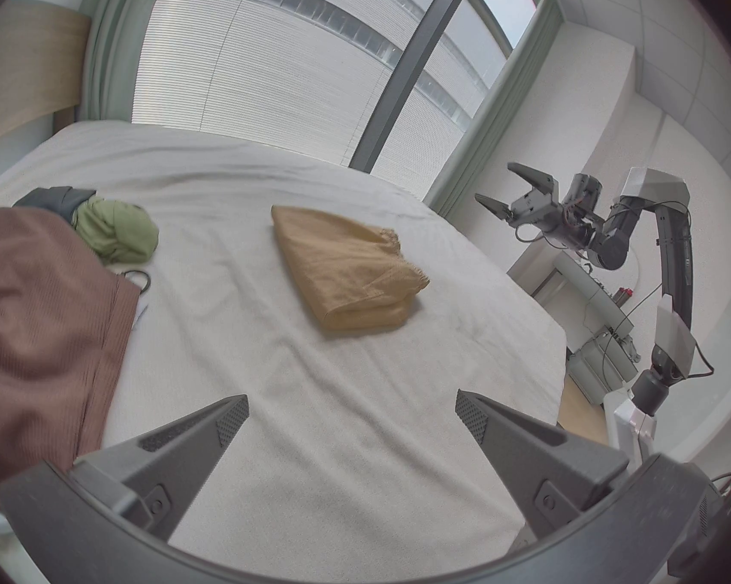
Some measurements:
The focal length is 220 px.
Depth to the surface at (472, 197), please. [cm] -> 188.9
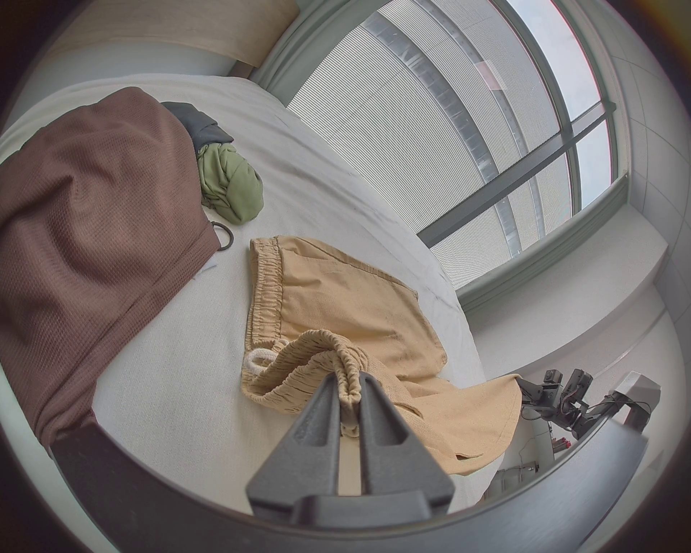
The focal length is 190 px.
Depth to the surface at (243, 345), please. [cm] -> 16.1
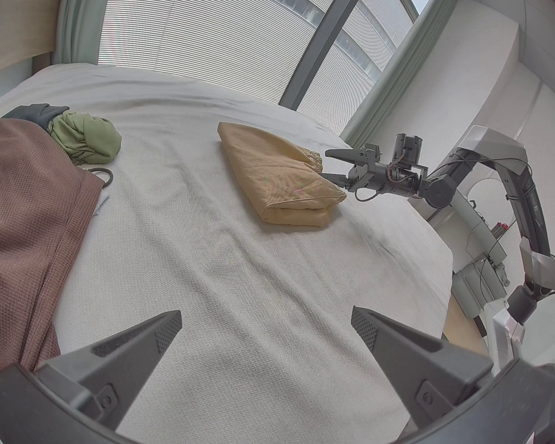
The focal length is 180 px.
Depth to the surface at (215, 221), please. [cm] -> 22.2
